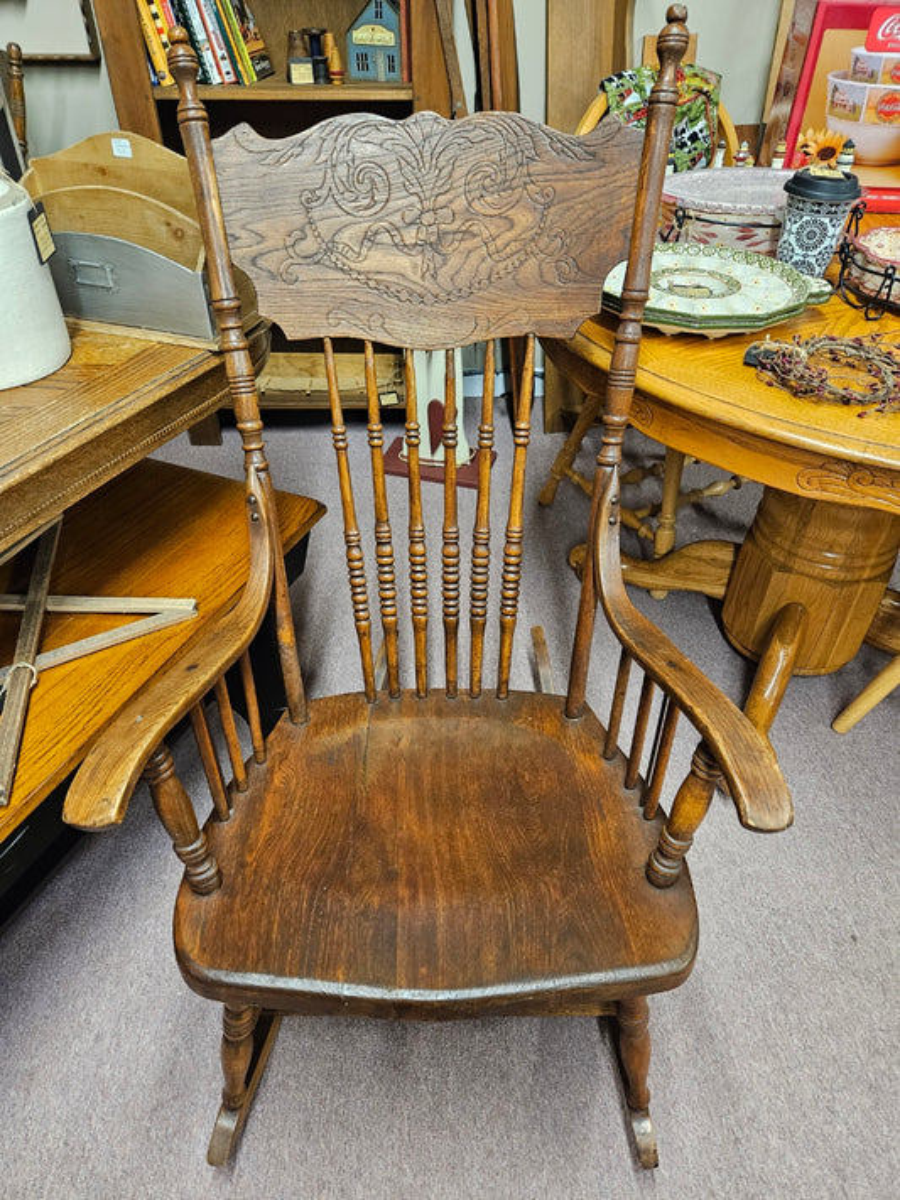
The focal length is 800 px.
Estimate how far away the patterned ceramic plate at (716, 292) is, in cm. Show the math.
Edge pixels: (605, 279), (826, 302)
Physical size ≈ 36.8 cm
Apparent size = √((826 - 605)² + (302 - 279)²) = 222 px
Distance from the camera = focal length · physical size / apparent size = 800 · 36.8 / 222 = 132.6 cm
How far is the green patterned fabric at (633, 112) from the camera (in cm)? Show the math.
Edge pixels: (600, 90), (720, 90)
Physical size ≈ 29.2 cm
Apparent size = 720 - 600 = 120 px
Distance from the camera = focal length · physical size / apparent size = 800 · 29.2 / 120 = 194.7 cm
